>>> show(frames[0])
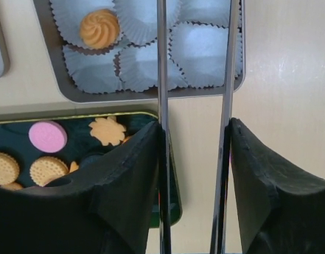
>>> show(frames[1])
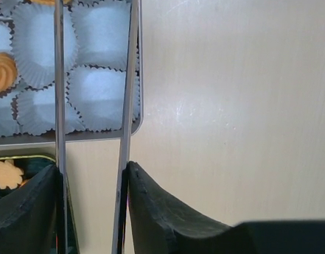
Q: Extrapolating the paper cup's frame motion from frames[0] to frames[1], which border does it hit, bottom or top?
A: bottom
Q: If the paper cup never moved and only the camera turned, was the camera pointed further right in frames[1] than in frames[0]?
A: yes
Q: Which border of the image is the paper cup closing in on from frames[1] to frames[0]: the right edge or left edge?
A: right edge
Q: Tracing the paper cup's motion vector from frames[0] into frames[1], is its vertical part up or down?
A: down
